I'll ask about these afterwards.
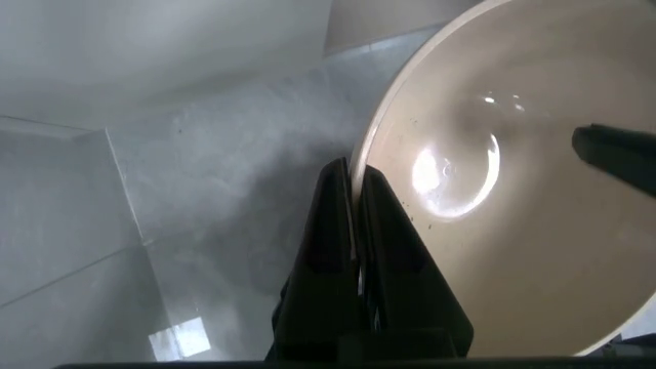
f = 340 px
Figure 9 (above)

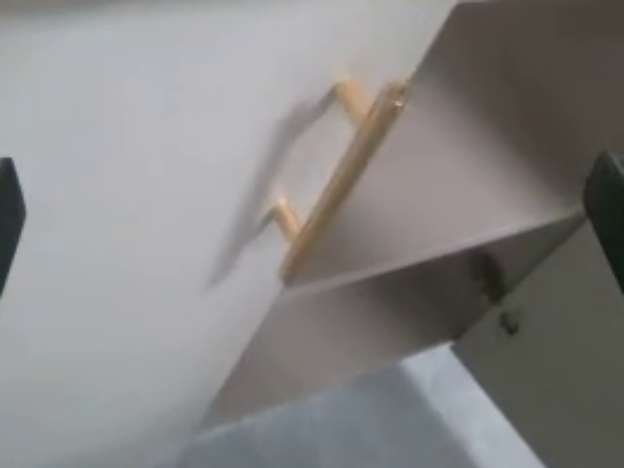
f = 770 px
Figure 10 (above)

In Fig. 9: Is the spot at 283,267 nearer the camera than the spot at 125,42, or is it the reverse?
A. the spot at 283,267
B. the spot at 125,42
B
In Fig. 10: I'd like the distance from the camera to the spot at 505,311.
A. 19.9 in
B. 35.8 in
B
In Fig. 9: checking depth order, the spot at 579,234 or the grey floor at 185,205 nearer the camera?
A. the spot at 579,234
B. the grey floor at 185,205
A
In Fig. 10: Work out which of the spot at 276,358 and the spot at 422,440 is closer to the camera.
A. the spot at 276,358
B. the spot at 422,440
A
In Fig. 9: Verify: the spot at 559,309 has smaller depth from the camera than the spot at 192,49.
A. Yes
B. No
A
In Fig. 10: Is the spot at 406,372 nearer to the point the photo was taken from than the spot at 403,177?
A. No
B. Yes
A
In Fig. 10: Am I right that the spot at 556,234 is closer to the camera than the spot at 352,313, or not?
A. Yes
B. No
A
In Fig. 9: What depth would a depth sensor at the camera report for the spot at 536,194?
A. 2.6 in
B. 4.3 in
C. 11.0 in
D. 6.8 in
D
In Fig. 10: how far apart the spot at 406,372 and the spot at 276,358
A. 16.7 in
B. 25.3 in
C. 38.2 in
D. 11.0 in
D
